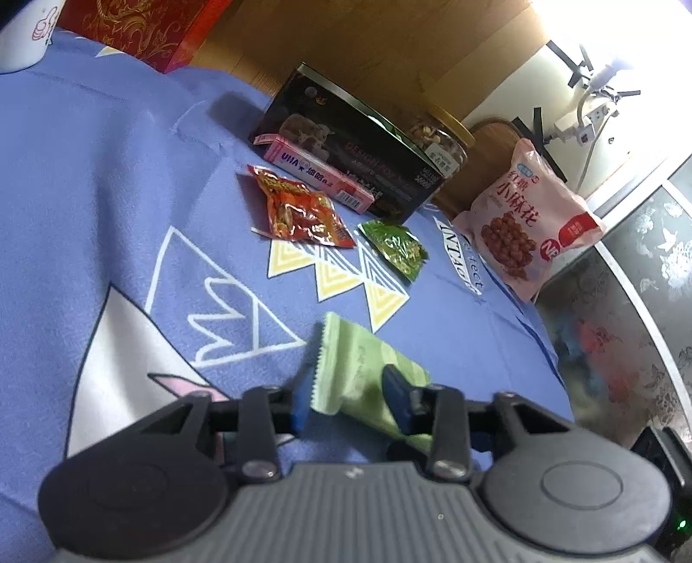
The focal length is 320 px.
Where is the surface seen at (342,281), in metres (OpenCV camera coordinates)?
(-0.008, -0.012, 0.234)

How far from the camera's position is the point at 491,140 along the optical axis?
493mm

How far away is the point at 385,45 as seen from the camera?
1.198 ft

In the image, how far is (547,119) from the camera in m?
0.469

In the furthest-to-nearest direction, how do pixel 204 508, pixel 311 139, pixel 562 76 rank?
pixel 562 76 > pixel 311 139 > pixel 204 508

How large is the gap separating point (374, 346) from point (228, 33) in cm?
46.7

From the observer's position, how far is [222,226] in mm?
182

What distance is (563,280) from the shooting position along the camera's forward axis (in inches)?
27.20

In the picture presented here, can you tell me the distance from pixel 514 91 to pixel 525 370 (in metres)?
0.468

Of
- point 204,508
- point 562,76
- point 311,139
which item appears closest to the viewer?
point 204,508

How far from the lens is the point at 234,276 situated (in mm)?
169

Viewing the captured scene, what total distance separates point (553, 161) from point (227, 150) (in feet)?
2.093

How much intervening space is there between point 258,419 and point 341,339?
8.3 centimetres

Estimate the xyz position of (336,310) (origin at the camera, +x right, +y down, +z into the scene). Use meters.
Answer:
(-0.011, 0.008, 0.210)

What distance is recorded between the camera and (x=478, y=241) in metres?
0.565

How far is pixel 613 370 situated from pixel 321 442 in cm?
71.3

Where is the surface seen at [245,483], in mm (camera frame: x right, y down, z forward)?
(-23, 40, 59)

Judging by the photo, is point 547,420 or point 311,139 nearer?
point 547,420

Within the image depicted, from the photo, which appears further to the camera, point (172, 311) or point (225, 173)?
point (225, 173)

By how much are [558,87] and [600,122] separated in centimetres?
11.1

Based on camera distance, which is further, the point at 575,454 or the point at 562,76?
the point at 562,76

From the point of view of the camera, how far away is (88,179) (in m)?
0.126

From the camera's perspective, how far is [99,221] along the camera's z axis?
4.76 inches
